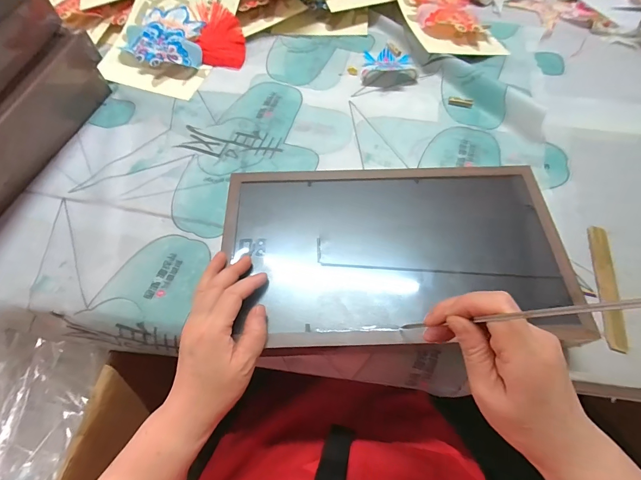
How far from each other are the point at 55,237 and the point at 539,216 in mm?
559

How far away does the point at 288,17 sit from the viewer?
603mm

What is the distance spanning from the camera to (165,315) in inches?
14.31

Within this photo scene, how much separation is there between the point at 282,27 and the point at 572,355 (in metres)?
0.656

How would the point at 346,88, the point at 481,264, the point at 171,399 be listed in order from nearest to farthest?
the point at 171,399 < the point at 481,264 < the point at 346,88

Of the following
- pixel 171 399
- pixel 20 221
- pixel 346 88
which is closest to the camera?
pixel 171 399

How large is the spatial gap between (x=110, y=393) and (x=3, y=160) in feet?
1.004

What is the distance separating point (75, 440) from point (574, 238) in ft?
2.049

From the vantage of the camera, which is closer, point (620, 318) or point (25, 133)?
point (620, 318)

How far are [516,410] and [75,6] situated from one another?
0.860 metres

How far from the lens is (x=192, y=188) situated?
0.442 metres

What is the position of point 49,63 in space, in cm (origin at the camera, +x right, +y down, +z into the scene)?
(-35.1, -22.8, 43.6)

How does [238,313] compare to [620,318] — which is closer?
[238,313]

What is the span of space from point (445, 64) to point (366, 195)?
1.038 feet

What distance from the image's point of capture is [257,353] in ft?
0.940

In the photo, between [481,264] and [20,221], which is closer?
[481,264]

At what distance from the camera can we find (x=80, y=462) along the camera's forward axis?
0.379 meters

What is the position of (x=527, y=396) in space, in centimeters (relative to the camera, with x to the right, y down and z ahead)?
(12.4, 9.4, 20.1)

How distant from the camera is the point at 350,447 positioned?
0.402 m

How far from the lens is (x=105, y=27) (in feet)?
1.966

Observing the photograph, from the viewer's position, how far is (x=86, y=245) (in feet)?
1.319

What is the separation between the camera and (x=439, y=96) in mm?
523

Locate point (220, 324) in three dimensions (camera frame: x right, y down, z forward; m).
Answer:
(-0.083, 0.070, 0.280)
